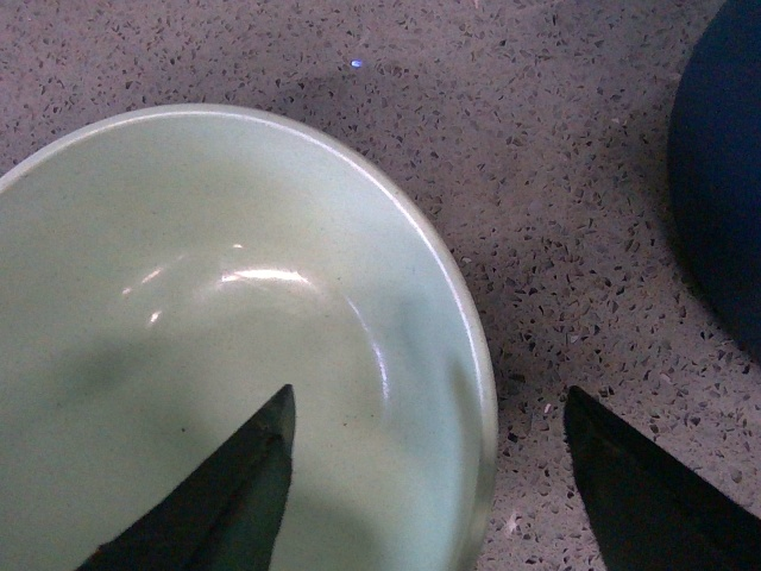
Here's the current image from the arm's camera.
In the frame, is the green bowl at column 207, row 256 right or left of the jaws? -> left
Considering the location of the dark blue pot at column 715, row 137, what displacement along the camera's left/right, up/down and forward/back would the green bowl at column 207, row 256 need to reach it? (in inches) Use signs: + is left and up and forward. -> -5.0, 1.0, -1.0
